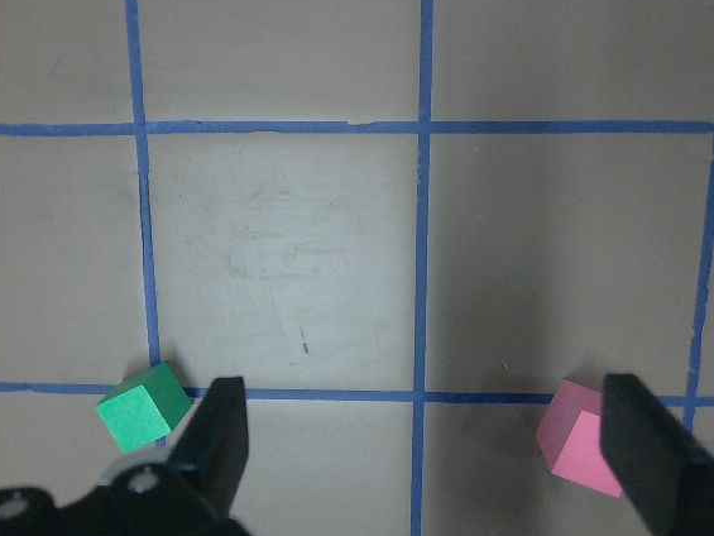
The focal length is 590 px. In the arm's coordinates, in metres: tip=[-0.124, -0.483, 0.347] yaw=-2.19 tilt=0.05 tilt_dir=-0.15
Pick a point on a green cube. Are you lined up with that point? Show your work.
Green cube: pixel (147, 406)
Spot straight below the gripper: (413, 223)
Gap right in the picture: about -0.224 m
Gap up in the picture: about -0.146 m
Picture right, in the arm's axes = (cos(yaw), sin(yaw)) = (cos(-2.19), sin(-2.19)) = (-0.580, -0.814)
Picture up, in the arm's axes = (-sin(yaw), cos(yaw)) = (0.814, -0.580)
Move = gap right * picture right + gap up * picture up = -0.224 * (-0.580, -0.814) + (-0.146) * (0.814, -0.580) = (0.011, 0.267) m
Target = tip + move = (-0.124, -0.483) + (0.011, 0.267) = (-0.113, -0.216) m
Distance to move = sqrt(0.011^2 + 0.267^2) = 0.267 m
Lined up (within 0.02 m)? 0.267 >= 0.02, so no
